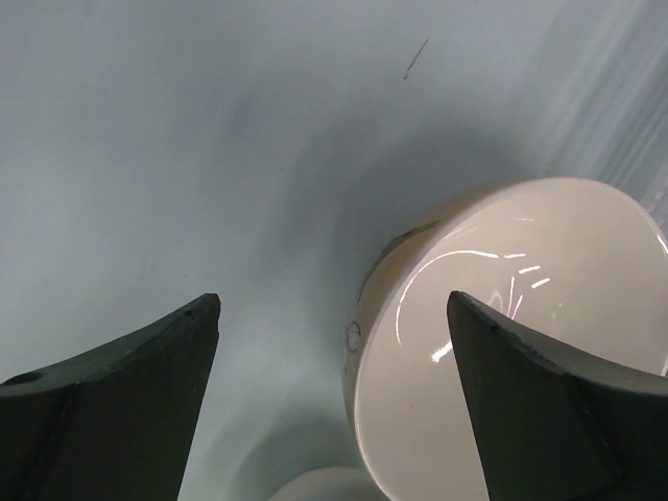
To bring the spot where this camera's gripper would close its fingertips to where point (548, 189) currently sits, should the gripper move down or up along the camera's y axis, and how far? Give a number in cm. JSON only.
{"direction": "up", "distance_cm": 4.6}

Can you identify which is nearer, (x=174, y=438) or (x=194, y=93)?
(x=174, y=438)

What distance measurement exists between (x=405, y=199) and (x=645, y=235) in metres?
0.12

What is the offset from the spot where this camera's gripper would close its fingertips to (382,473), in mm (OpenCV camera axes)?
(23, 85, 40)

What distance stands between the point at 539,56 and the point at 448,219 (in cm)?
15.7

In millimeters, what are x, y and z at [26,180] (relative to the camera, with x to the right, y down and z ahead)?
(-147, -35, 190)

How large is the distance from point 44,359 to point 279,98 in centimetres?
18.5

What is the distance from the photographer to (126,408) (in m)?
0.08

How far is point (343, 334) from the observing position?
0.847ft

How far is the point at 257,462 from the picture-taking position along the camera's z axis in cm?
26.6

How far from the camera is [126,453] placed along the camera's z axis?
8.4 cm

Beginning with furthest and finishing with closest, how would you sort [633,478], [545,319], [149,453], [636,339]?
[545,319] → [636,339] → [149,453] → [633,478]

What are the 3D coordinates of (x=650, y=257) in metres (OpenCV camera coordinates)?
(0.162, 0.002, 0.209)

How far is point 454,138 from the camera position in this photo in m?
0.24

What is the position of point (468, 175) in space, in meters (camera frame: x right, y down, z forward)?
(0.081, -0.048, 0.253)

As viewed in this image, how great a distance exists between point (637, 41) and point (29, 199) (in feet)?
1.20

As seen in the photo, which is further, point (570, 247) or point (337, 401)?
point (337, 401)

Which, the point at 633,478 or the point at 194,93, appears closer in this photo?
the point at 633,478

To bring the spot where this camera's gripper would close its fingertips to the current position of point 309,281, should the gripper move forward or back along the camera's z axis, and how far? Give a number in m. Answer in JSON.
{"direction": "forward", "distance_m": 0.093}

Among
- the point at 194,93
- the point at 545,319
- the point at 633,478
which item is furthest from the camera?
the point at 545,319

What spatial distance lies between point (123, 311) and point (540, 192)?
216 millimetres

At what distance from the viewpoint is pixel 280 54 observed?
0.21 meters

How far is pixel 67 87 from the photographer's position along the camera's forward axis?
0.18 meters

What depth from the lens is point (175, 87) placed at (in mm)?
198

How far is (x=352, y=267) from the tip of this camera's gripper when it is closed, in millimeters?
100

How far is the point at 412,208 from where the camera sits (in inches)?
9.78

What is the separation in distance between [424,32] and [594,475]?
222 mm
